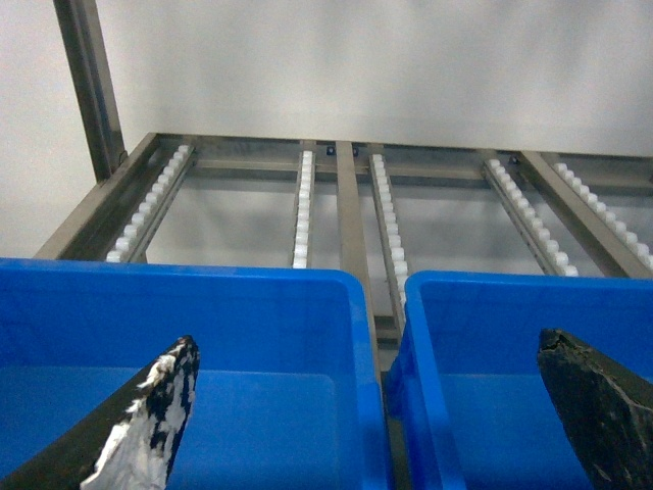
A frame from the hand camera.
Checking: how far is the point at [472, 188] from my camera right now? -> Approximately 94.1 cm.
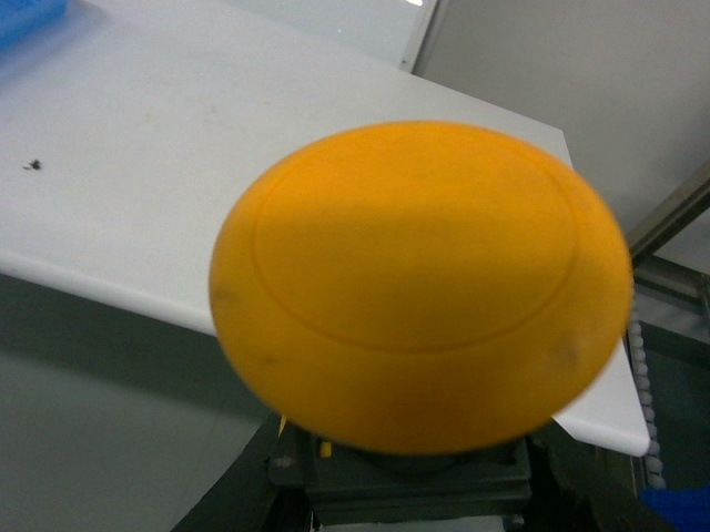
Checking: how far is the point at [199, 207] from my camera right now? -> Approximately 37.7 cm.
